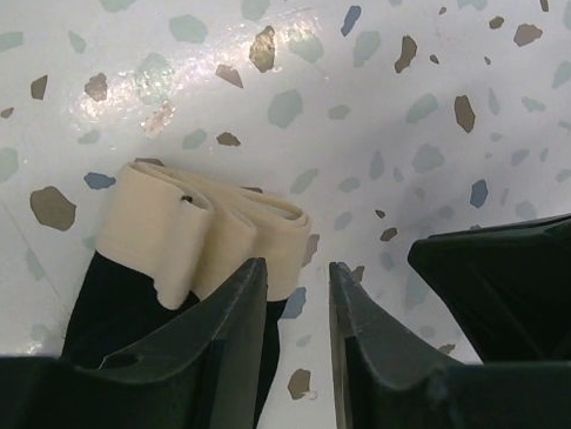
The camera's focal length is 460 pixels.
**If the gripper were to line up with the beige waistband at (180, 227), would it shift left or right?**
left

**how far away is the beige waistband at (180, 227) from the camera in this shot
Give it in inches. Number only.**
6.7

